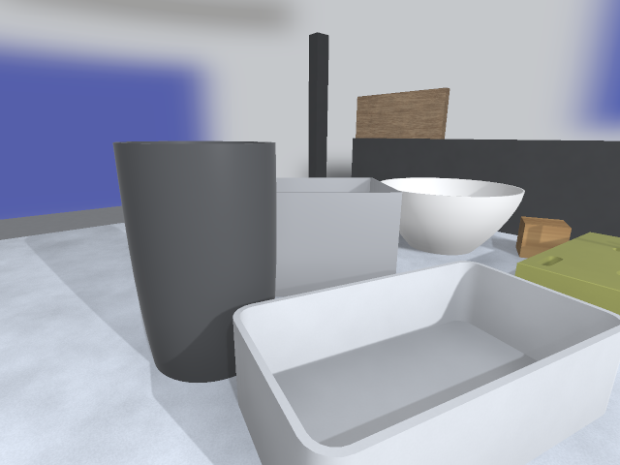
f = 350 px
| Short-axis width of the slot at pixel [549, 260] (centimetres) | 1 centimetre |
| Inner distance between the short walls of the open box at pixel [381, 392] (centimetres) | 16 centimetres |
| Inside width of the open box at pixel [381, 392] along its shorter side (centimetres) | 9 centimetres |
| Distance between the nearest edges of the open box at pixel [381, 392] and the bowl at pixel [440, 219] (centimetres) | 11 centimetres |
